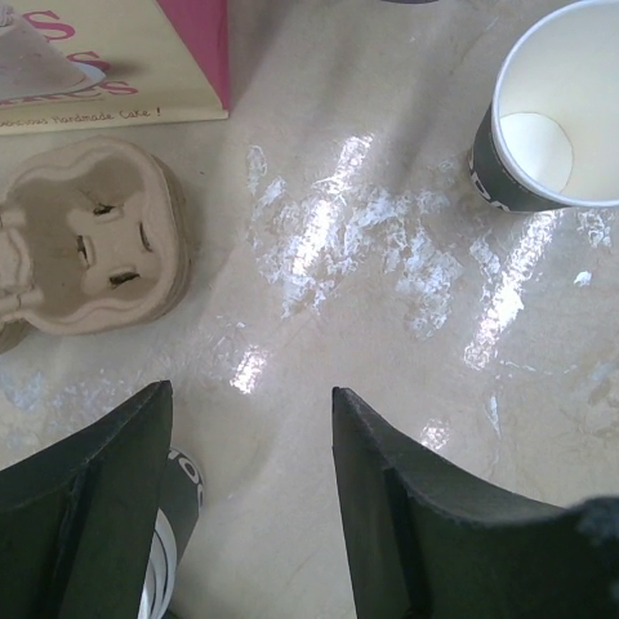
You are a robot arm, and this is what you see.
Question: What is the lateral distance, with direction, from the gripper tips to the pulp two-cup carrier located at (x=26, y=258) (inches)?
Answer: 5.3 left

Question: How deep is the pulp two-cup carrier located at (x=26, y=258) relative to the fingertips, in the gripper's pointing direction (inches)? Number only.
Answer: 5.4

